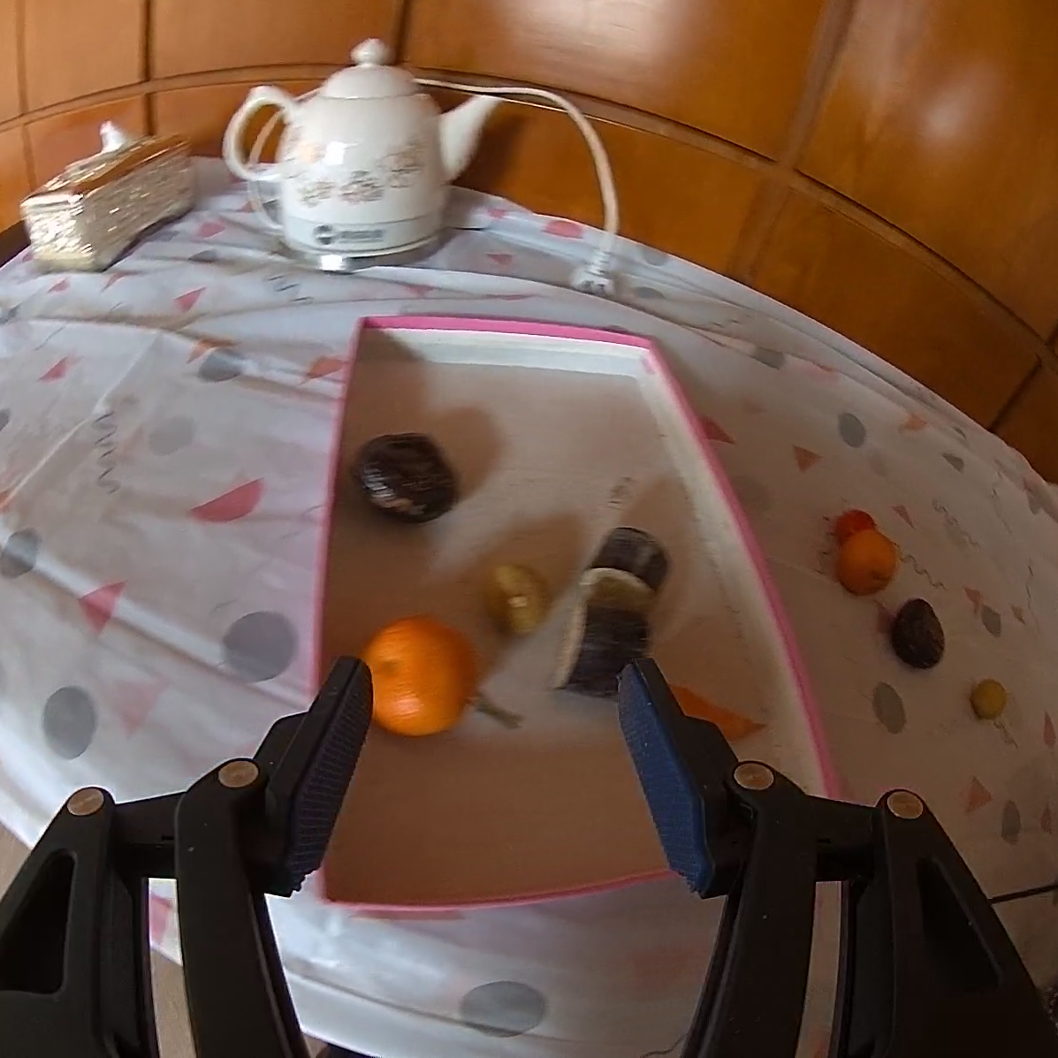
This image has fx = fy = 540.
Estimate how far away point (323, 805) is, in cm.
7.8
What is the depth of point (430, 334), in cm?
31.4
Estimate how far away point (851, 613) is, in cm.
26.3
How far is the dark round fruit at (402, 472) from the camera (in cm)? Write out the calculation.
Physical span ~ 4.4 cm
Endpoints: (381, 436), (430, 520)
Apparent span = sqrt((430 - 381)**2 + (520 - 436)**2) = 97 px
Depth = focal length * physical span / apparent span = 540 * 4.4 / 97 = 24.5 cm
